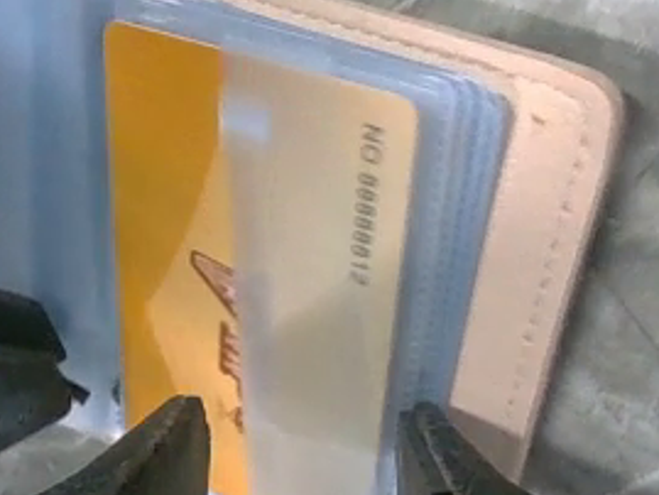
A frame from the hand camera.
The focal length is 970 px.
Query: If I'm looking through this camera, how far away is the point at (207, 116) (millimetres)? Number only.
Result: 153
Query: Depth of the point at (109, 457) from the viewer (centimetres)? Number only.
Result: 11.5
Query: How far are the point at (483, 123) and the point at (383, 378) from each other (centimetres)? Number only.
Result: 4.4
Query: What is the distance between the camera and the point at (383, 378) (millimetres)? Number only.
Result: 150
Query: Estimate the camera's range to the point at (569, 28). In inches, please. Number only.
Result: 5.0
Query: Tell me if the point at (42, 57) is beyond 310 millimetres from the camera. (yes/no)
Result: no
